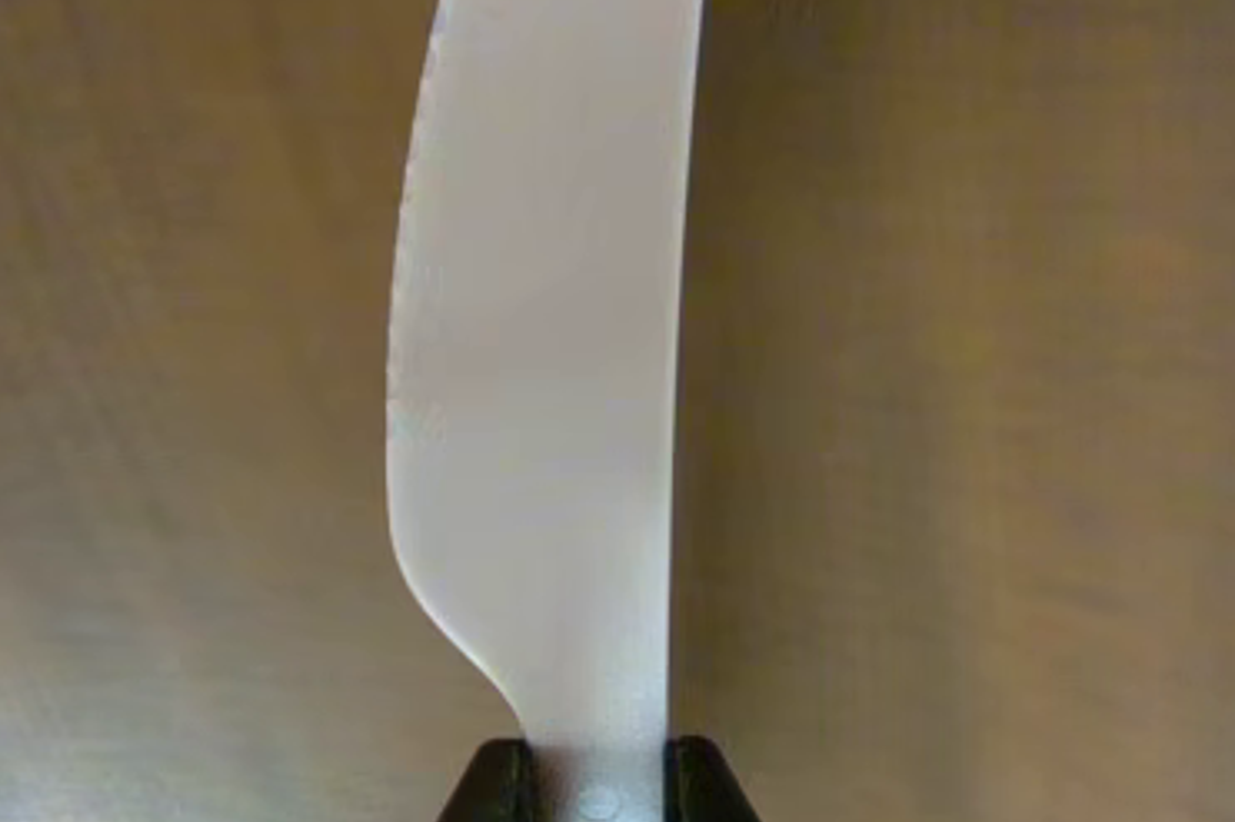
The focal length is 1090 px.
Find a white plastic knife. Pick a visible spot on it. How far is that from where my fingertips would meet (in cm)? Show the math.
Where the fingertips would meet: pixel (597, 796), depth ≈ 9.5 cm
White plastic knife: pixel (534, 284), depth ≈ 7.8 cm
Forward = object depth - fingertip depth = 7.8 - 9.5 = -1.7 cm
Right of the fingertips ≈ -0.4 cm
Down from the fingertips ≈ -4.3 cm
Total distance = sqrt(forward^2 + right^2 + down^2) = sqrt((-1.7)^2 + (-0.4)^2 + (-4.3)^2) = 4.6 cm
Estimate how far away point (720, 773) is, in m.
0.084
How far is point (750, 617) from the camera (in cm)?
15.4
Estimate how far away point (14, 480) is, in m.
0.122
